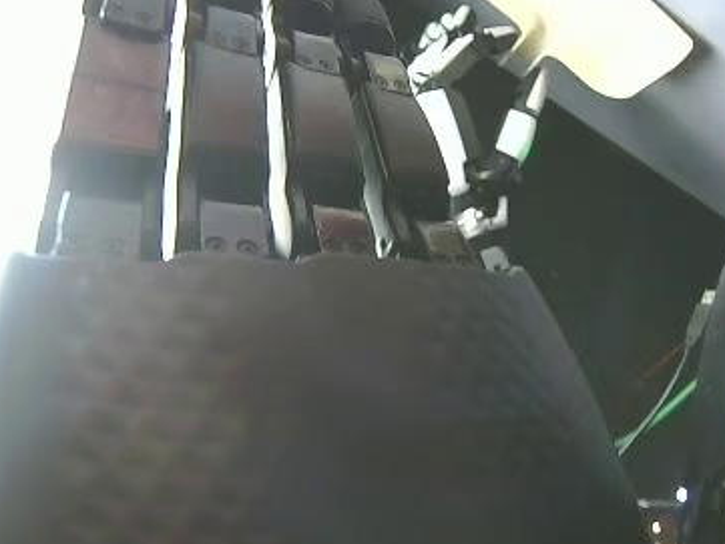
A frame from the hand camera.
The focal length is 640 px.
Operator: depth of point (671, 99)
Round it.
Robot: 55 cm.
Operator: What's the z-distance of point (695, 47) from the camera? Round it.
Robot: 44 cm.
Operator: Depth to point (605, 199), please. Round it.
Robot: 88 cm.
Operator: Tell me the distance between point (615, 113) and point (527, 21). Round it.
Robot: 20 cm.
Operator: Distance of point (615, 113) from the lens? Round it.
Robot: 69 cm.
Operator: How far apart, point to point, are point (663, 125) and point (605, 199)? Round it.
Robot: 27 cm.
Operator: Where along the depth axis is point (527, 21), counting from the camera? Round it.
Robot: 55 cm.
